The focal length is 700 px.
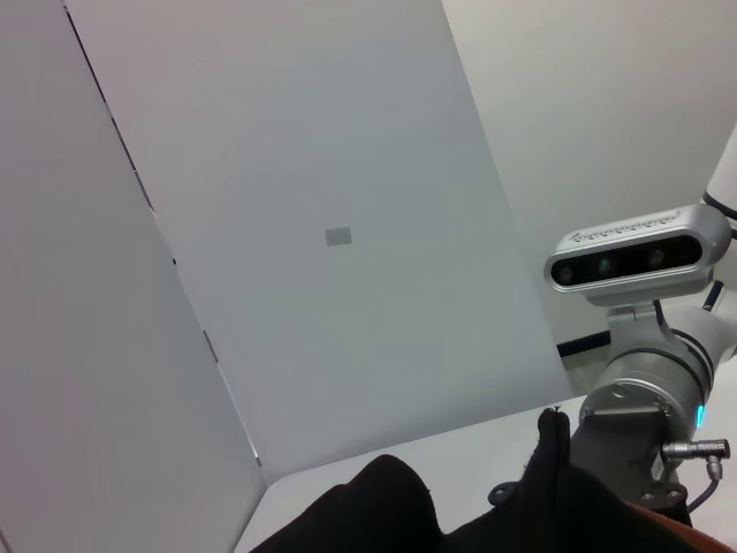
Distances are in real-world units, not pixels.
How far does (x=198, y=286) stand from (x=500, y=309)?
0.383 meters

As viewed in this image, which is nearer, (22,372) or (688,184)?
(22,372)

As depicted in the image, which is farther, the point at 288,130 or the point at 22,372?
the point at 288,130

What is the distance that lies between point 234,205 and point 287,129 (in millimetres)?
116

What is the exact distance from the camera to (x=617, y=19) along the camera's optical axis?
2.053m

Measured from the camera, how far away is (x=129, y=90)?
85.8cm

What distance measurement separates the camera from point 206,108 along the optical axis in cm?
85.3

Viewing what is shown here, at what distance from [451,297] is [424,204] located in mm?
121

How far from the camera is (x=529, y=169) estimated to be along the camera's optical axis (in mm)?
2179

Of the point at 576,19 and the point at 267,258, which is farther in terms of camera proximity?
the point at 576,19

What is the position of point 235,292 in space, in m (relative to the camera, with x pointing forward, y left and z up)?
(0.899, 0.161, -0.016)

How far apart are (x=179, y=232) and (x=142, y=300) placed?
0.417 ft

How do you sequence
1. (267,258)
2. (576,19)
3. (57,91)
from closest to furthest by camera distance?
(57,91)
(267,258)
(576,19)

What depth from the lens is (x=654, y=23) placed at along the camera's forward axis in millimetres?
2045

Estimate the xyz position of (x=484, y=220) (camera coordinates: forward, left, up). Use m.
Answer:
(0.845, -0.148, 0.071)

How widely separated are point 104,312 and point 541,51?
5.719 ft

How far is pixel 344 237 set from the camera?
0.868 metres

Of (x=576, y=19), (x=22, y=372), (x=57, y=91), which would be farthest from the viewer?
(x=576, y=19)

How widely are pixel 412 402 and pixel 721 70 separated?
1.694 m

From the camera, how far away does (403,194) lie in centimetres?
84.8

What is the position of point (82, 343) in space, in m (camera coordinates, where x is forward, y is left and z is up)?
(0.662, 0.261, -0.060)

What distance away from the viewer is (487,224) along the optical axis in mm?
845

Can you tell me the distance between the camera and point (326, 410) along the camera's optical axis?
919 millimetres
